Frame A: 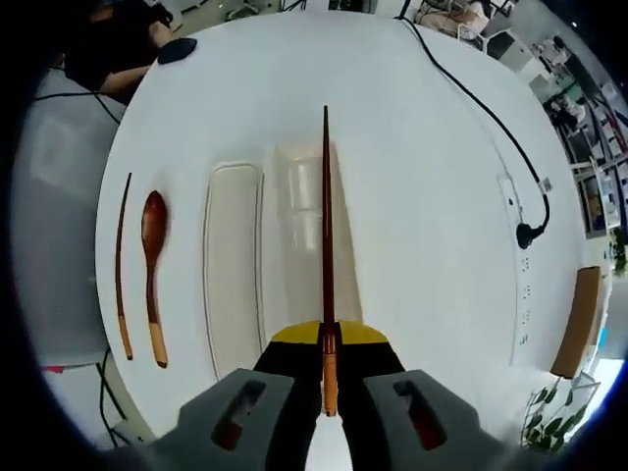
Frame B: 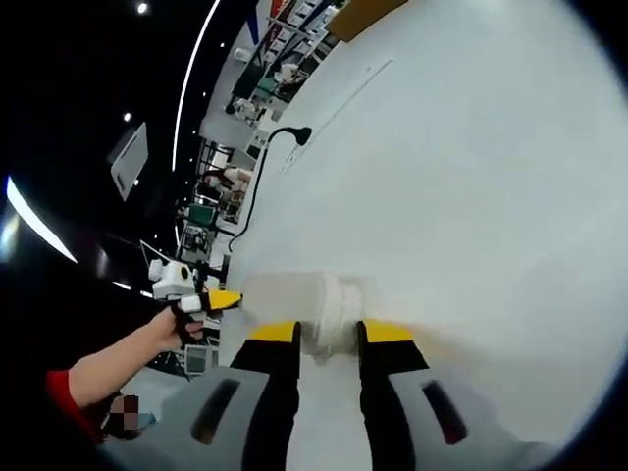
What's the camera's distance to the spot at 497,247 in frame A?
About 189 mm.

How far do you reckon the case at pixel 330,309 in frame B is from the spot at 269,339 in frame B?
About 44 mm.

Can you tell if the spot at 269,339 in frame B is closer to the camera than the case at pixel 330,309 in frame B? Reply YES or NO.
YES.

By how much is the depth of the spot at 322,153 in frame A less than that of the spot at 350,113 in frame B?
65 mm.

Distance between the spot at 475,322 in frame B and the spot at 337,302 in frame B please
About 82 mm.

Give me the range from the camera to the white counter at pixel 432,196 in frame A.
About 191 mm.

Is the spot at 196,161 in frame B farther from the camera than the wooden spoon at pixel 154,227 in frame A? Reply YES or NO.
YES.

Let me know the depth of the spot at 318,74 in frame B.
About 562 mm.

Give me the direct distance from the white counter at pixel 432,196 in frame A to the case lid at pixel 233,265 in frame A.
About 199 mm.

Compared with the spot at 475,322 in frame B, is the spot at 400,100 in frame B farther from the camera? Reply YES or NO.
YES.

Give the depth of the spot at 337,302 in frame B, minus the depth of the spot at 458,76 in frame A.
-124 mm.

